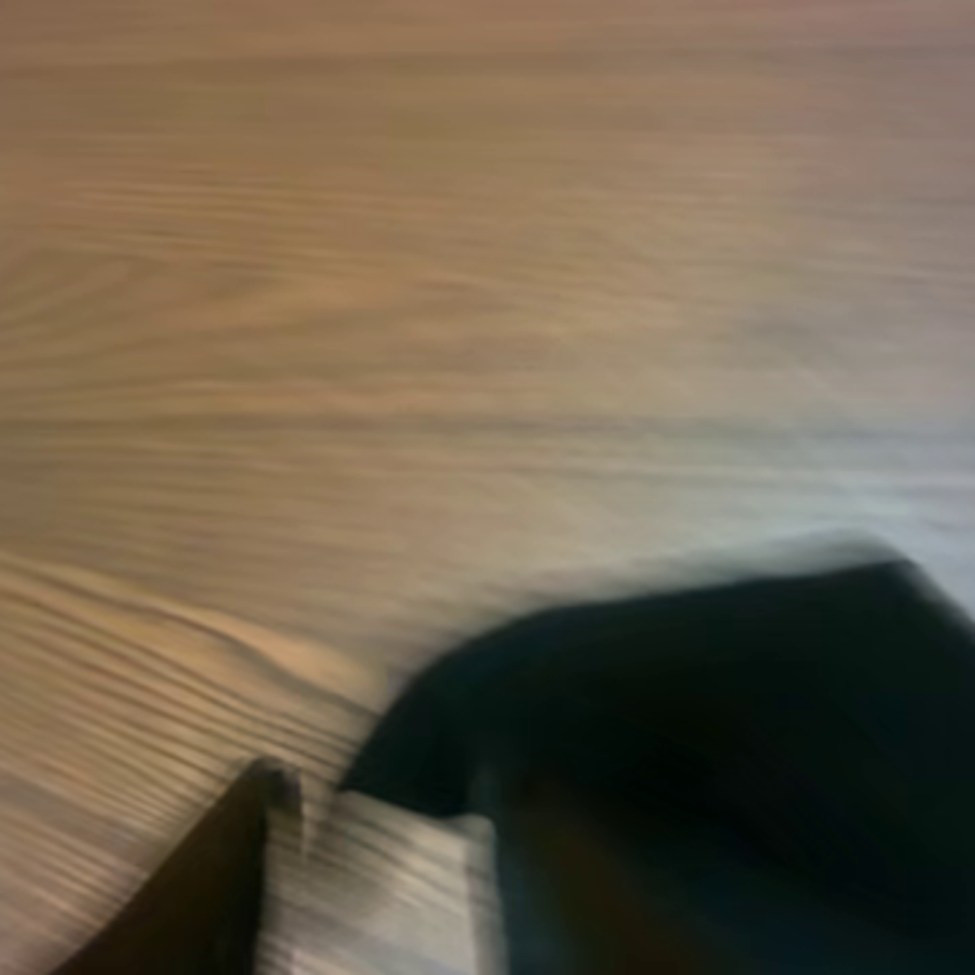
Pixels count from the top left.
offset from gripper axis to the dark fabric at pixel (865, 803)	Right 11.2 centimetres / down 8.0 centimetres
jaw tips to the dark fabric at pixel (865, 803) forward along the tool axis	8.2 centimetres
